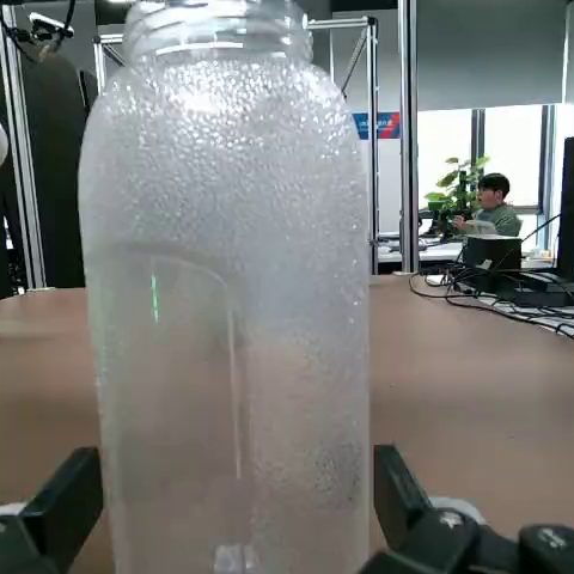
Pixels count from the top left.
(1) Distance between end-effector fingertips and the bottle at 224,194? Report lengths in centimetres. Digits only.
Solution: 8.9
